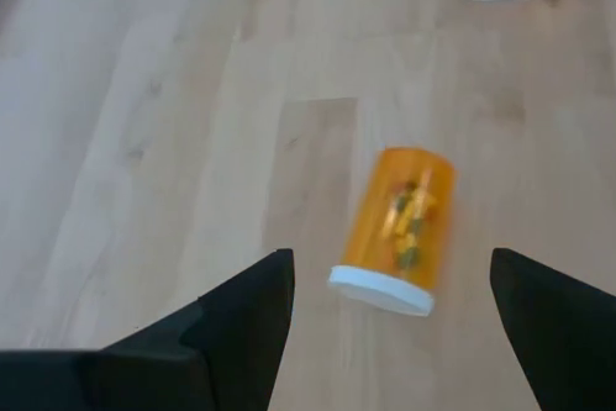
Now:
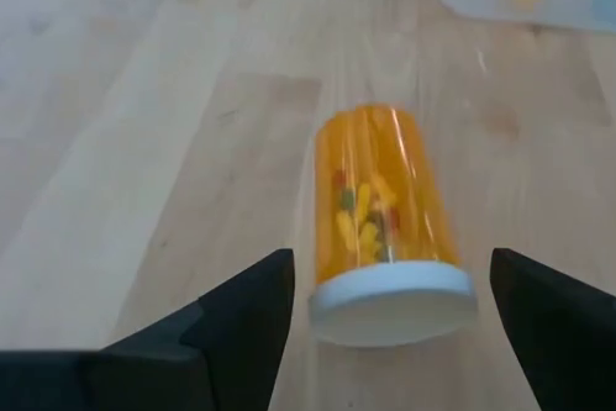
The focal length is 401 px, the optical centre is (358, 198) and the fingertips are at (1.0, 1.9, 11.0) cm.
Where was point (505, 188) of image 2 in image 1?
[509, 172]
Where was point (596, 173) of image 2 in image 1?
[593, 147]
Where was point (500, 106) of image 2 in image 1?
[510, 94]
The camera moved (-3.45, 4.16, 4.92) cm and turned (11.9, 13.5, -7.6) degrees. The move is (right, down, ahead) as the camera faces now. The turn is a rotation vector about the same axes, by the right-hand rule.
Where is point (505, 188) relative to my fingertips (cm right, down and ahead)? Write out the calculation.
Same point in image 1: (509, 172)
Lens distortion: small
Without the rotation = (509, 172) rotated by (-11.9, -13.5, 7.6) degrees = (406, 268)
Disparity in x = 406 − 505 = -99 px
Pixels from centre = 406 − 358 = 48 px
Depth = (focal length × move right − pixels from centre × move ahead) ÷ disparity = (401 × (-3.45) − 48 × 4.92) ÷ (-99) = (-1383.45 − 236.16) ÷ (-99) = -1619.61 ÷ (-99) = 16.4 cm
Right of the camera = (x − centre x) × depth ÷ focal length = (505 − 358) × 16.4 ÷ 401 = 6.0 cm
Down from the camera = (y − centre y) × depth ÷ focal length = (188 − 198) × 16.4 ÷ 401 = -0.4 cm
Offset = (right, down, depth) − fingertips = (6.0, -0.4, 16.4) − (1.0, 1.9, 11.0) = (5.0, -2.3, 5.4) cm
Is that point where the fingertips would close? no
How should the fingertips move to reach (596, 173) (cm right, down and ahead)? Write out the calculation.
Same point in image 1: (593, 147)
Lens distortion: small
Without the rotation = (593, 147) rotated by (-11.9, -13.5, 7.6) degrees = (479, 254)
Disparity in x = 479 − 596 = -117 px
Pixels from centre = 479 − 358 = 121 px
Depth = (focal length × move right − pixels from centre × move ahead) ÷ disparity = (401 × (-3.45) − 121 × 4.92) ÷ (-117) = (-1383.45 − 595.32) ÷ (-117) = -1978.77 ÷ (-117) = 16.9 cm
Right of the camera = (x − centre x) × depth ÷ focal length = (596 − 358) × 16.9 ÷ 401 = 10.0 cm
Down from the camera = (y − centre y) × depth ÷ focal length = (173 − 198) × 16.9 ÷ 401 = -1.1 cm
Offset = (right, down, depth) − fingertips = (10.0, -1.1, 16.9) − (1.0, 1.9, 11.0) = (9.0, -3.0, 5.9) cm
Is that point where the fingertips would close? no
